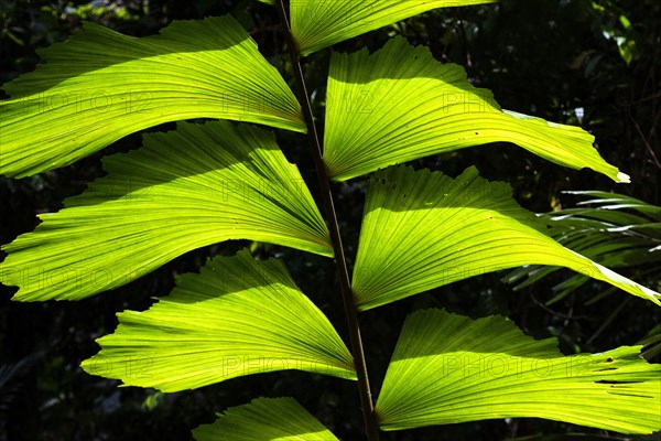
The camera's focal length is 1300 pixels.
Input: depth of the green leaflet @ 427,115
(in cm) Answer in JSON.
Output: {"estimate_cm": 126.1}
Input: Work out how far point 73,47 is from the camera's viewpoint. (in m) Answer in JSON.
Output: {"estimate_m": 1.171}
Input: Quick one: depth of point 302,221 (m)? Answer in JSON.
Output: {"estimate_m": 1.234}
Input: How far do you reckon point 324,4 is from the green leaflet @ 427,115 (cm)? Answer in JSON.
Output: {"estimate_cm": 14.8}
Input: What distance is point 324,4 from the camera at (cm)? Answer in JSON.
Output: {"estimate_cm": 126.9}
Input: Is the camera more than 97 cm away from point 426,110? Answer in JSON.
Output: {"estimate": true}
